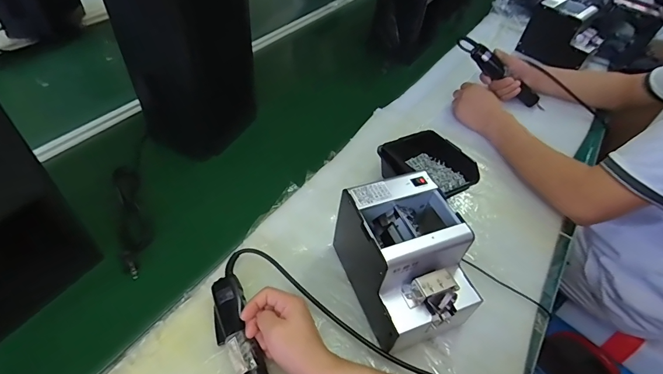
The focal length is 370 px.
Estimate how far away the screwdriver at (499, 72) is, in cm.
89.9
